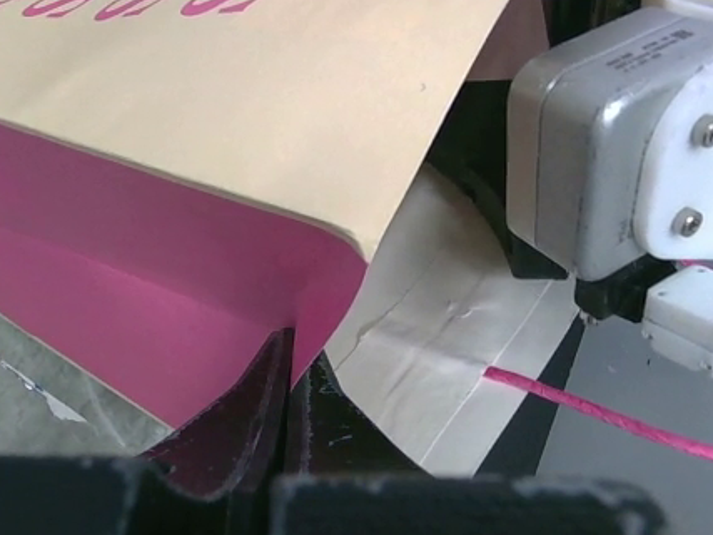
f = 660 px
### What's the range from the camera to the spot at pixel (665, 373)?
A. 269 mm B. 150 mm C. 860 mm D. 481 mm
D

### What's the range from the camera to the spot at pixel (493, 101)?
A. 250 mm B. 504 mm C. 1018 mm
A

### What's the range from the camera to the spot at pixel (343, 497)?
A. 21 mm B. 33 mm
B

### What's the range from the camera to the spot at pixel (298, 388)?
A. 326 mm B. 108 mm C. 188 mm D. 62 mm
B

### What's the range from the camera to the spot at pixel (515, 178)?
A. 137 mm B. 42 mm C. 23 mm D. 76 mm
A

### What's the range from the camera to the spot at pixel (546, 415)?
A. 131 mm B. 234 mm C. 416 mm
C

